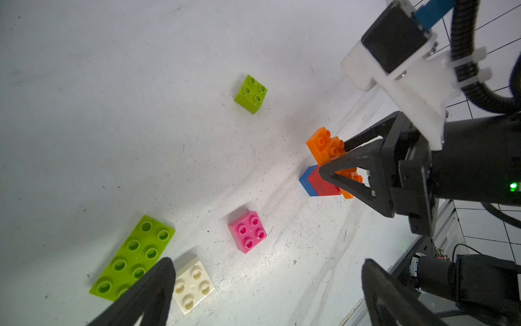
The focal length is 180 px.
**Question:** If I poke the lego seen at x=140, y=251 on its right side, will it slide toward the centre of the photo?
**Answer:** no

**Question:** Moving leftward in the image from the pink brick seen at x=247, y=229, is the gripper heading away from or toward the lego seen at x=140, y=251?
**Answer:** toward

